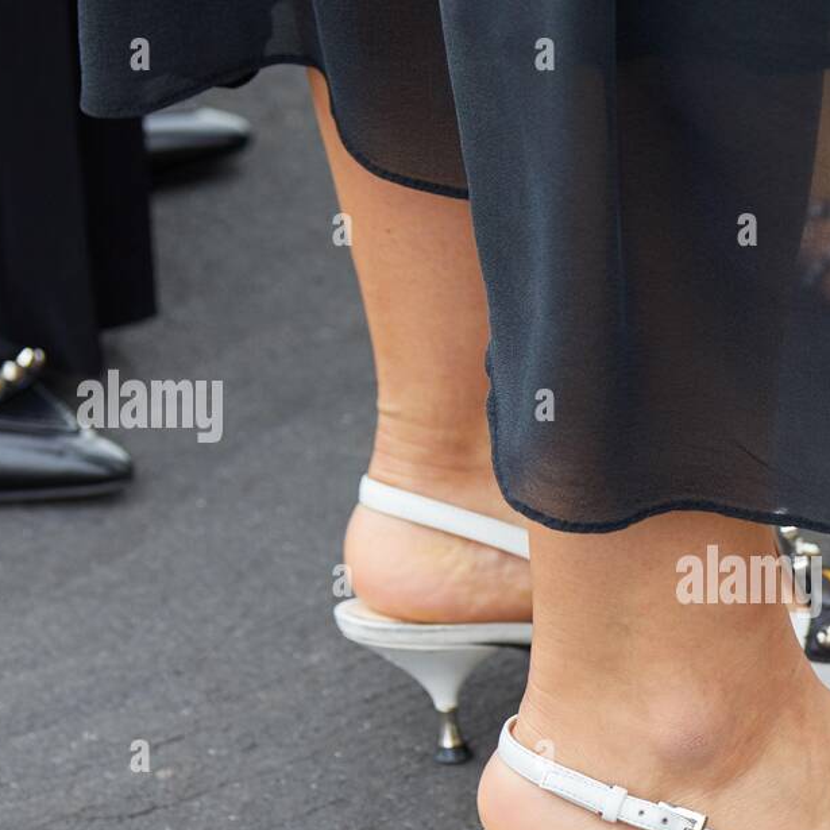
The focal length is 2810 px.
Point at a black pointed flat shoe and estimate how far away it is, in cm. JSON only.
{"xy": [192, 139], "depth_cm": 148.8}
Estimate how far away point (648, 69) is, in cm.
73.2
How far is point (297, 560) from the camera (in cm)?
115.3
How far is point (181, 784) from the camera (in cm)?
100.6
